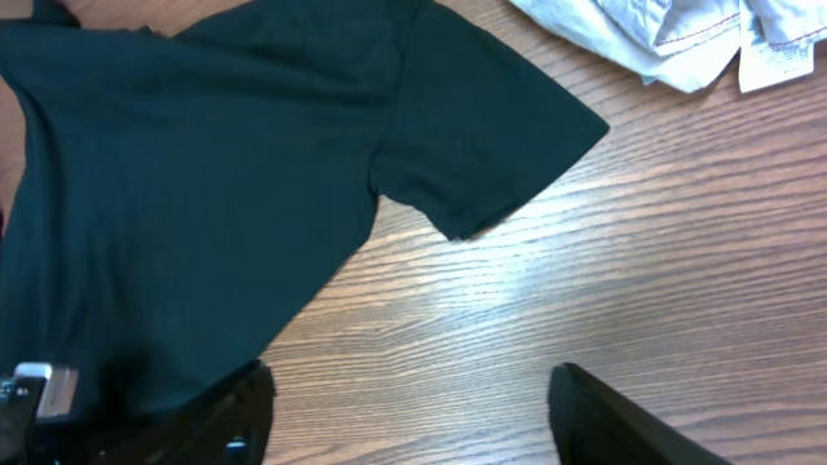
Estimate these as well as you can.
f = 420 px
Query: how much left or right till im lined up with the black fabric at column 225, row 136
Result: Left by 7.2 inches.
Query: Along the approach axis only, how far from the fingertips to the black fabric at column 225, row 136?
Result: 13.3 inches.
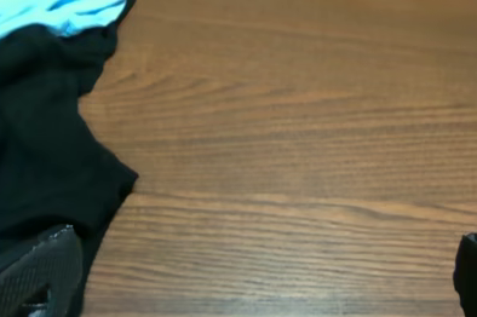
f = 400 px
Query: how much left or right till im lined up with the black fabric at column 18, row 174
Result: Left by 6.4 inches.
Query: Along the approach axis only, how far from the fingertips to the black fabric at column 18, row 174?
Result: 5.4 inches.
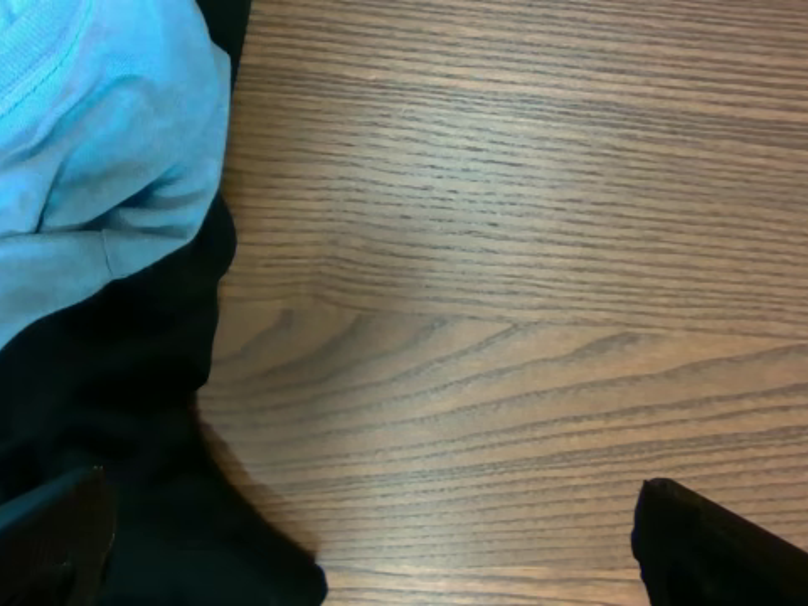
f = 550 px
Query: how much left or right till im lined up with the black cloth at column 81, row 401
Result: Left by 4.2 inches.
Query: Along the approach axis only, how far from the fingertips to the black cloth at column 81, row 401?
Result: 3.5 inches.
